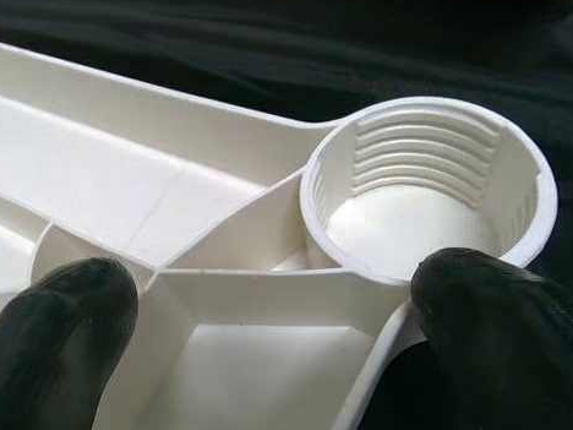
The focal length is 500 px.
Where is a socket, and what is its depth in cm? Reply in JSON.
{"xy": [424, 207], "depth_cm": 13.8}
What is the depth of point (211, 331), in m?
0.138
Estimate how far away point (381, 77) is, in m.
0.182
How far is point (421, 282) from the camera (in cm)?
9.5
